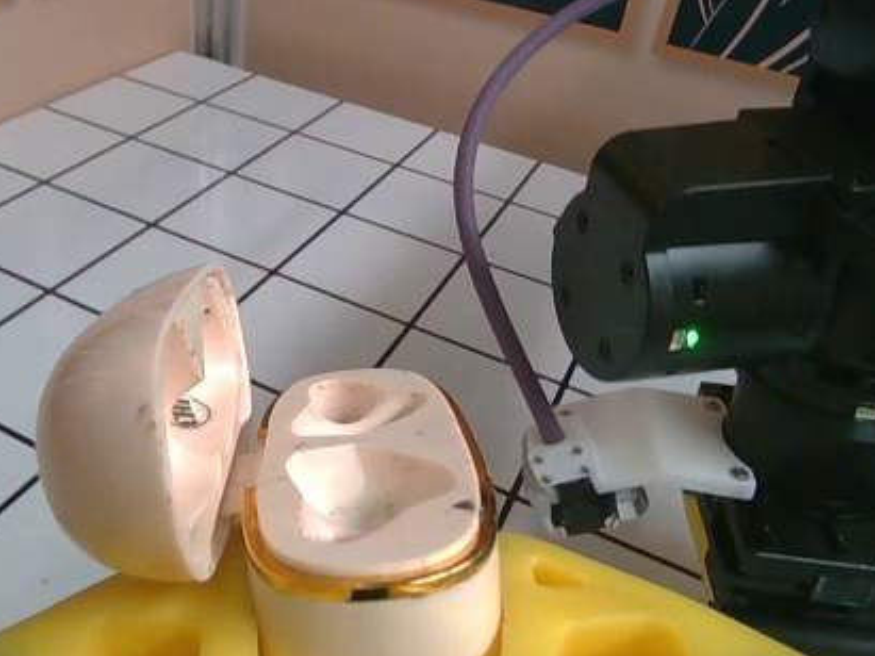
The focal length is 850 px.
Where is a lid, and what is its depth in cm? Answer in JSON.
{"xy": [143, 407], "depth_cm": 7.2}
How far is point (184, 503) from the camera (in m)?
0.073
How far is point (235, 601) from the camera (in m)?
0.074
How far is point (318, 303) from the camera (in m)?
0.538
